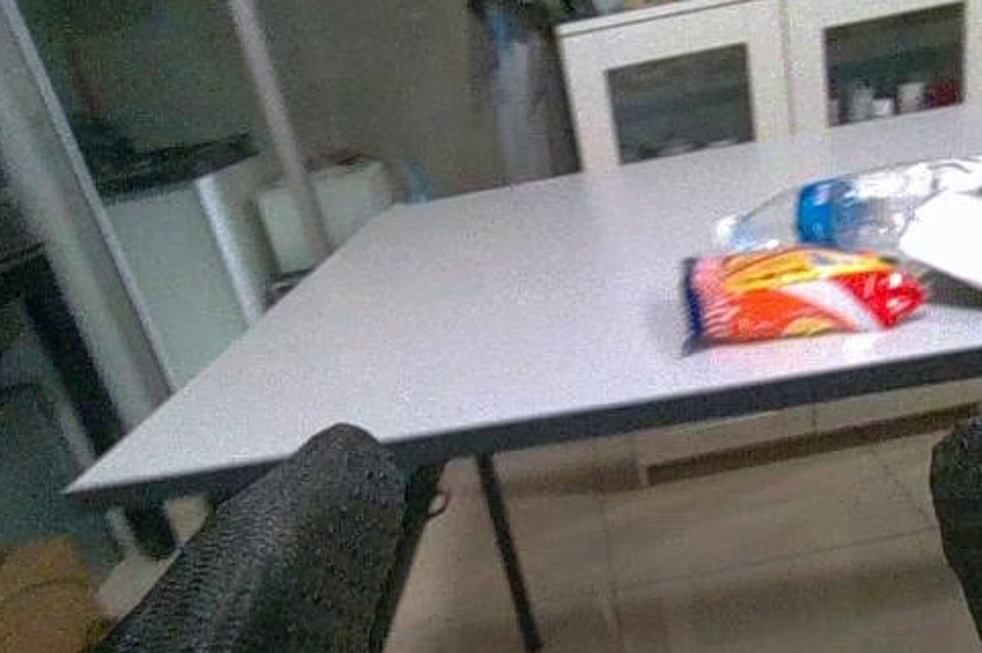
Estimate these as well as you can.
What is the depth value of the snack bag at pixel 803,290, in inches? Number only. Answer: 17.2
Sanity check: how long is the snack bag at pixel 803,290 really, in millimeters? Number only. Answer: 121
